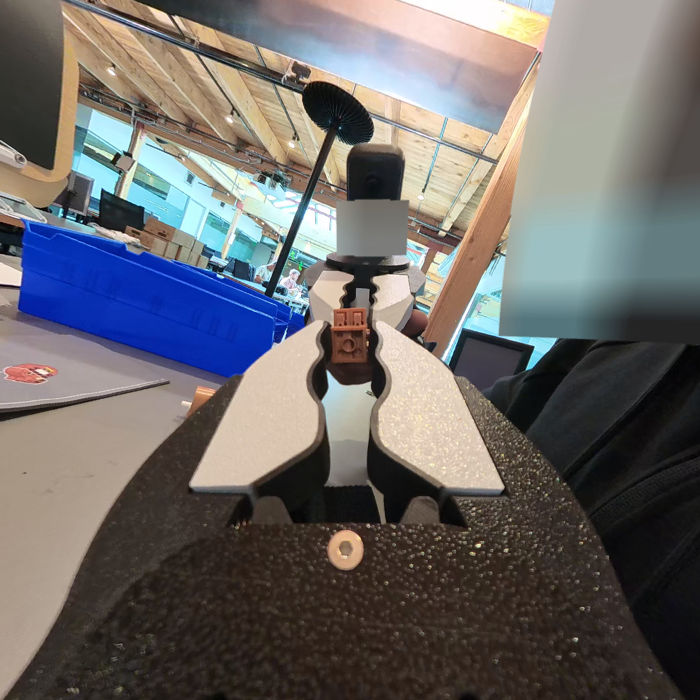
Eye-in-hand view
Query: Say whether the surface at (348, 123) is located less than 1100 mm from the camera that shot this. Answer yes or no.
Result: no
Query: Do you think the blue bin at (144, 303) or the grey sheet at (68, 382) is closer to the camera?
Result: the grey sheet
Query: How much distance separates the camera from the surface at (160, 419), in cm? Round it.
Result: 26 cm
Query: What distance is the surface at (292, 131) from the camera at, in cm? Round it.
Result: 494 cm
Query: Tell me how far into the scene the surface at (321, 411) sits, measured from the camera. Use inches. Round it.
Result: 3 in
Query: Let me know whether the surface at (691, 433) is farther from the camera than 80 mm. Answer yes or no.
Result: yes
